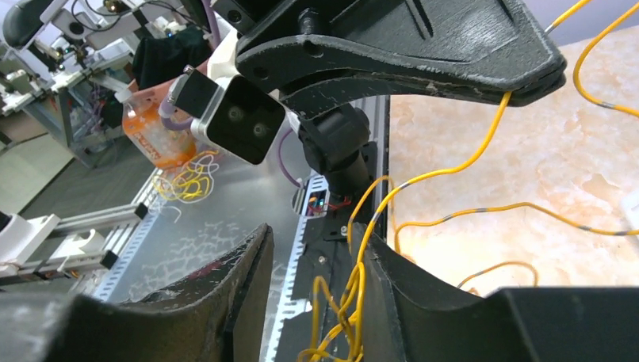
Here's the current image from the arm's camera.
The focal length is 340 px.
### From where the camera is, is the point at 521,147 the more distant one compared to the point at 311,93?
yes

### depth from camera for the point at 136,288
About 56.2 cm.

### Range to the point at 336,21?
Maybe 13.7 cm.

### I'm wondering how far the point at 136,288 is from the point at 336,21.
About 57.7 cm.

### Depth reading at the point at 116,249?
It's about 67.4 cm away.

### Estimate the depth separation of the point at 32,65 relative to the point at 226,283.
250.7 cm, approximately.

